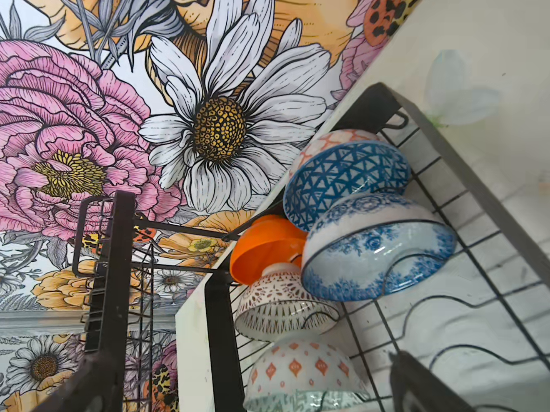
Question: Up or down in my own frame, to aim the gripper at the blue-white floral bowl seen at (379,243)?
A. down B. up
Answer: A.

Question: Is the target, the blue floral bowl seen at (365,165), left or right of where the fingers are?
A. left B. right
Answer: B.

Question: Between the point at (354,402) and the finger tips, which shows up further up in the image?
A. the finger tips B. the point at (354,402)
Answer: A.

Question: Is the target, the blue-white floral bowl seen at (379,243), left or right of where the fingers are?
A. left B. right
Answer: B.

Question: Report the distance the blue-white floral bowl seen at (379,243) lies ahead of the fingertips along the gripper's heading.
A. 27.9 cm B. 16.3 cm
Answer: B.

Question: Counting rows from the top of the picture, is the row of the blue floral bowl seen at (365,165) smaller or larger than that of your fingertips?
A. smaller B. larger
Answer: A.

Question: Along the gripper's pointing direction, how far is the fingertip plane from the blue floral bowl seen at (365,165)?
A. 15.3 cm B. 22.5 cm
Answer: A.

